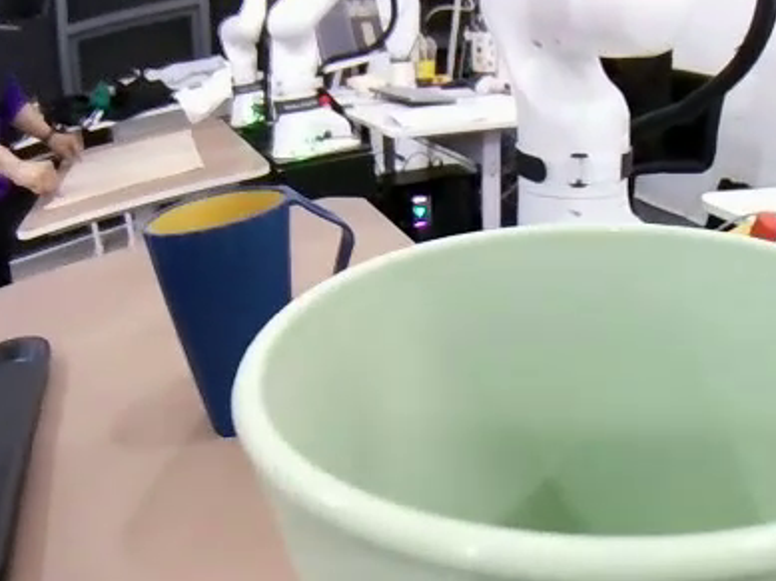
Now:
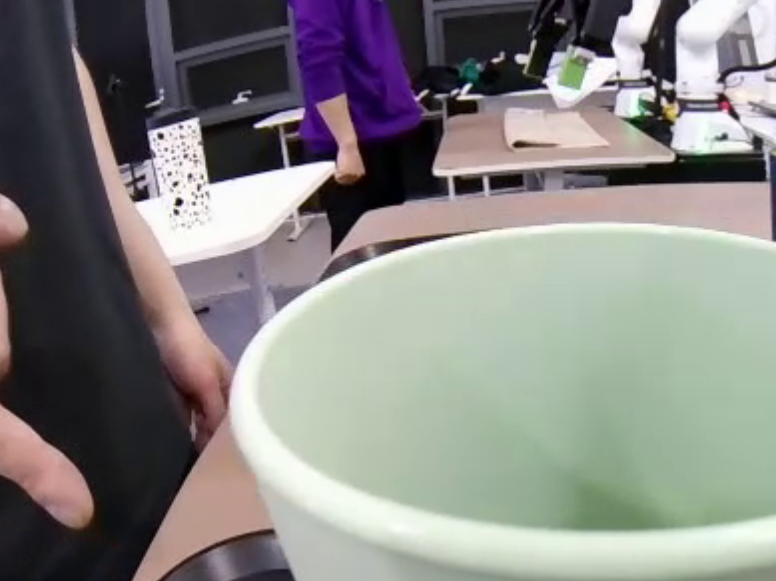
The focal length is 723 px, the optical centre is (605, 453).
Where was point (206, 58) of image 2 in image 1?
out of view
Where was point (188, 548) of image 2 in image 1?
out of view
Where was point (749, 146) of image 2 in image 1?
[355, 141]
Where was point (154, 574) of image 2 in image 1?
out of view
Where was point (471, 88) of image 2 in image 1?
[103, 116]
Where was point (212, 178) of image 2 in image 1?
out of view
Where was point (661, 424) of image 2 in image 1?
out of view
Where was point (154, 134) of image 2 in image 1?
out of view
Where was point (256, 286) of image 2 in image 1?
out of view
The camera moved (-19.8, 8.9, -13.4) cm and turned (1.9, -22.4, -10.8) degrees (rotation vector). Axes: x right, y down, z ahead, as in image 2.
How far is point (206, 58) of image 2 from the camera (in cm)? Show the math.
Match in image 1: out of view, so can't triangulate
Depth ≈ 360.5 cm
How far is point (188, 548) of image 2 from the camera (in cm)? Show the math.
Match in image 1: out of view, so can't triangulate
Depth ≈ 31.0 cm
